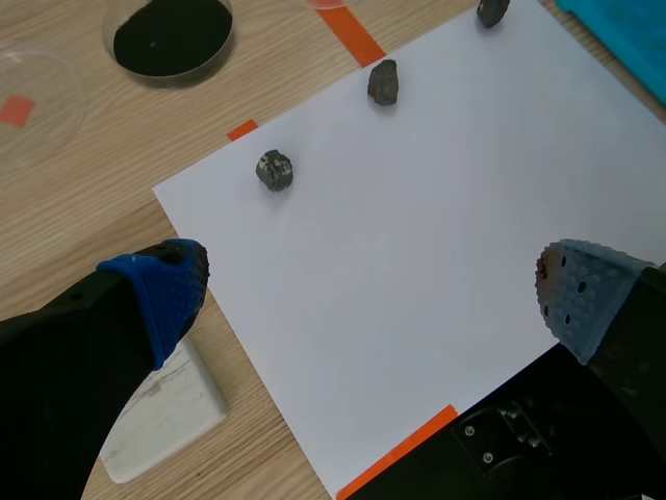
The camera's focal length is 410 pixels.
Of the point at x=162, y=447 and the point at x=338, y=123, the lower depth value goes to the point at x=162, y=447.
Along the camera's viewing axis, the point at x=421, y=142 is 26 cm out.
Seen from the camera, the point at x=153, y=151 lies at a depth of 26 cm.
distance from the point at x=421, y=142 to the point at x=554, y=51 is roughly 12 cm
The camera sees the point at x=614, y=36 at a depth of 26 cm.
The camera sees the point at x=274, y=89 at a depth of 27 cm.
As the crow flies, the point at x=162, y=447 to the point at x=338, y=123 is 21 cm.
